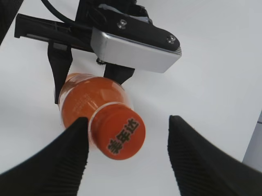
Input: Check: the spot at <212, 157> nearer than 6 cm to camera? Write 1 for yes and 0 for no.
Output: 0
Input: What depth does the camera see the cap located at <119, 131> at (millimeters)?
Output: Close to 109 mm.
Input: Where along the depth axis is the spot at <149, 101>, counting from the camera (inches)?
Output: That's 15.2 in.
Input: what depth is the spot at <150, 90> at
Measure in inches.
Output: The depth is 15.3 in.
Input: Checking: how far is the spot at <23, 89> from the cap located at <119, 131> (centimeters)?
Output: Best guess: 25.3 cm.
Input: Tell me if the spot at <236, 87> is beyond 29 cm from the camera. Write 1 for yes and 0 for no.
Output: 1
